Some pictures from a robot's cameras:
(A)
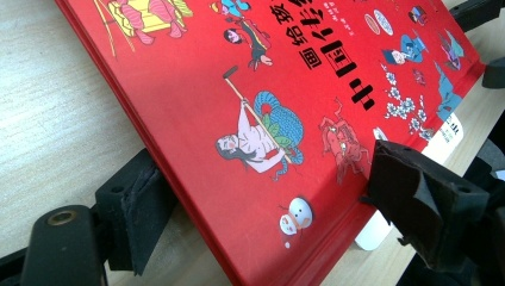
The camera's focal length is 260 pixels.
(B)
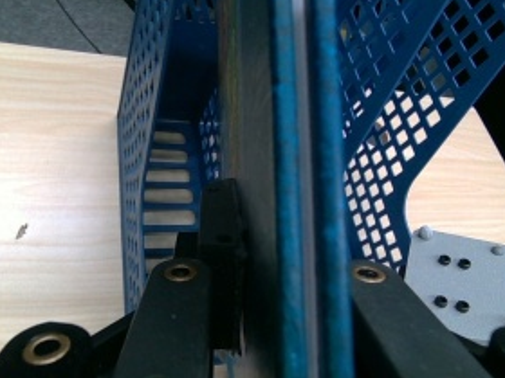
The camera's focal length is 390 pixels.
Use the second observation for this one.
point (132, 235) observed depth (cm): 29.9
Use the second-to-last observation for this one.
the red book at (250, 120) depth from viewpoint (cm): 8.5
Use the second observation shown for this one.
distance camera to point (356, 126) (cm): 31.8
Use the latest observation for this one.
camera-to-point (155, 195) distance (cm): 38.7
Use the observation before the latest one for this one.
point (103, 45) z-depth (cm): 7.3
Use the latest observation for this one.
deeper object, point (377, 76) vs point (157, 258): point (157, 258)
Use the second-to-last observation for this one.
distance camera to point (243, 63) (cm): 9.1
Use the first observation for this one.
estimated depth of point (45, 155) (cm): 9.0
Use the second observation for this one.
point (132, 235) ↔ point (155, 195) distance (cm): 9.3
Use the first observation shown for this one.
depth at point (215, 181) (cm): 7.4
